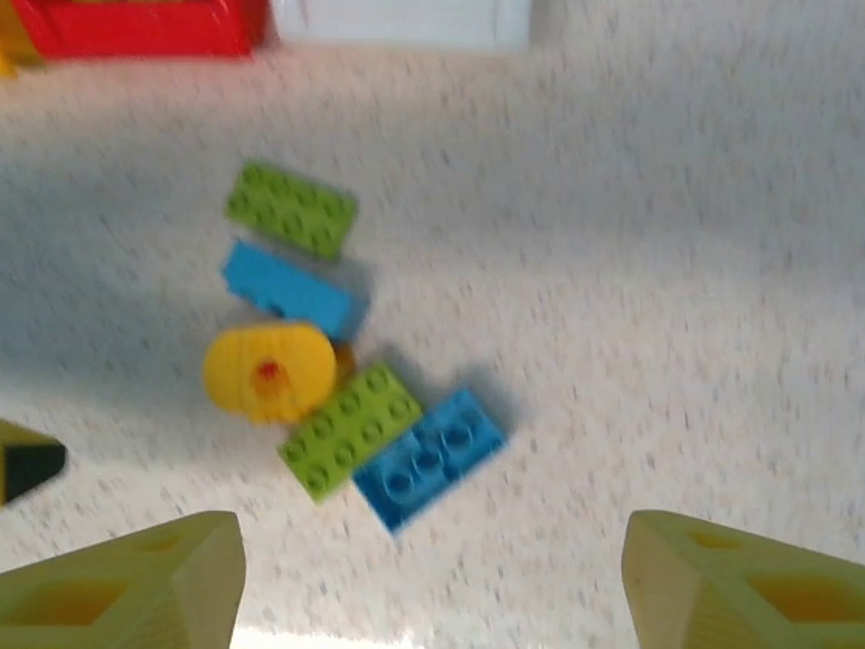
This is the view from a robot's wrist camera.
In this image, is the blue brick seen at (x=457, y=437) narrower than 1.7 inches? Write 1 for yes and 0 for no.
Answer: 1
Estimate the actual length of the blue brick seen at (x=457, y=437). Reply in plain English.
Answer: I make the blue brick seen at (x=457, y=437) about 2.5 inches.
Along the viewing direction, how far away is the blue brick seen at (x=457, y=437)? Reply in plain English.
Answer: Somewhere near 10.3 inches.
